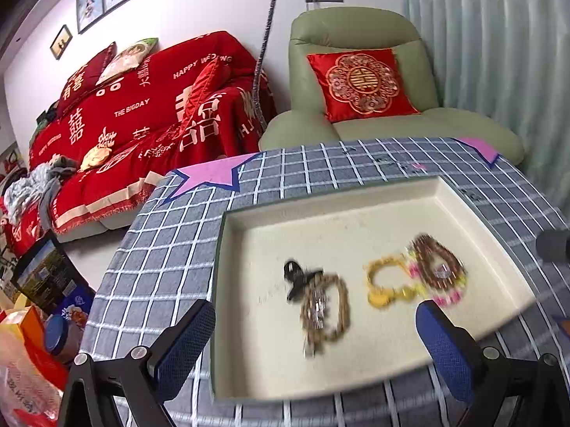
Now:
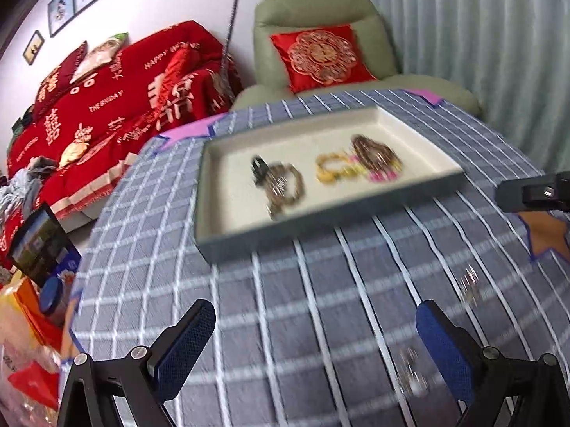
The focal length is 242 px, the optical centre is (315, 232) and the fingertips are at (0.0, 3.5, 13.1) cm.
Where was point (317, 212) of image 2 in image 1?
[368, 380]
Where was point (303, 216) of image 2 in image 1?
[352, 385]
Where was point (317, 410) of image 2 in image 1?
out of view
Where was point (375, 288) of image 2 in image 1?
out of view
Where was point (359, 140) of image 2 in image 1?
[422, 241]
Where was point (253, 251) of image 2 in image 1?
[286, 402]
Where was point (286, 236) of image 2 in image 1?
[326, 395]
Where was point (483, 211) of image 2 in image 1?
[540, 340]
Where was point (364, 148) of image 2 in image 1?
[426, 253]
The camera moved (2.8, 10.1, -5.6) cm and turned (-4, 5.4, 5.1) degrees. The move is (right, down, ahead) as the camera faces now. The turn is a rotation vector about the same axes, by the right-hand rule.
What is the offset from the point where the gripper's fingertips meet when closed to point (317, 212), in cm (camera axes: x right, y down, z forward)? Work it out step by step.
Same point in image 1: (368, 380)
Lens distortion: too large to triangulate
Depth: about 19.8 cm
Right of the camera = (x - centre x) * depth / focal length = (317 - 315) * 19.8 / 242 = 0.2 cm
Down from the camera = (y - centre y) * depth / focal length = (212 - 232) * 19.8 / 242 = -1.6 cm
Offset = (right, down, depth) - fingertips = (0.2, -1.6, 19.8) - (0.0, 3.5, 13.1) = (0.2, -5.1, 6.7) cm
Would closing now pinch that exact spot? no
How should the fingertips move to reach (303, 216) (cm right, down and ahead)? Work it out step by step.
Same point in image 1: (352, 385)
Lens distortion: too large to triangulate
Depth: about 19.5 cm
Right of the camera = (x - centre x) * depth / focal length = (303 - 315) * 19.5 / 242 = -1.0 cm
Down from the camera = (y - centre y) * depth / focal length = (216 - 232) * 19.5 / 242 = -1.3 cm
Offset = (right, down, depth) - fingertips = (-1.0, -1.3, 19.5) - (0.0, 3.5, 13.1) = (-1.0, -4.8, 6.4) cm
Would closing now pinch that exact spot? no
